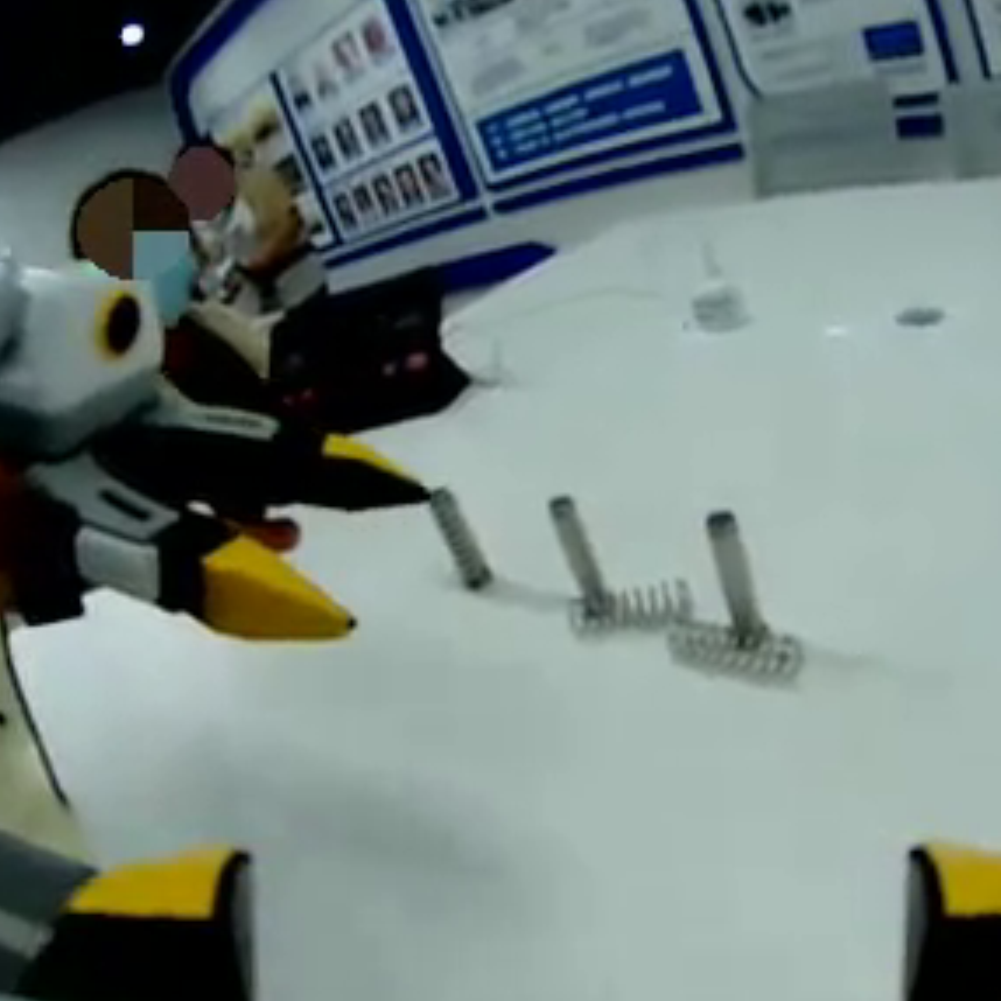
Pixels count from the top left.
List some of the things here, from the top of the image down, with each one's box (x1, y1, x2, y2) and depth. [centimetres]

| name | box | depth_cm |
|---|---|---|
| metal rod | [430, 486, 494, 592] | 35.9 |
| metal rod | [550, 497, 612, 616] | 30.8 |
| metal rod | [707, 511, 766, 644] | 27.7 |
| metal spring | [570, 581, 693, 637] | 32.1 |
| metal spring | [668, 623, 805, 682] | 28.4 |

